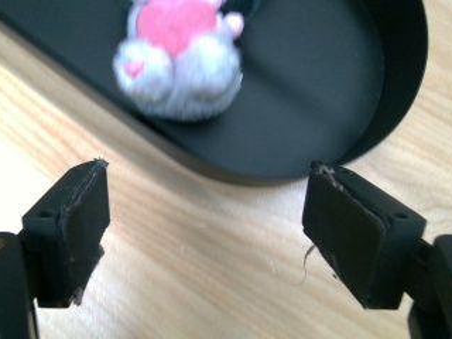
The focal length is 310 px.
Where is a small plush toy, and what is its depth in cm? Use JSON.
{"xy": [177, 60], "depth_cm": 11.8}
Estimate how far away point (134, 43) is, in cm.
12.1
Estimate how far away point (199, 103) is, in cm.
13.0
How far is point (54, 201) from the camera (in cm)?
7.3
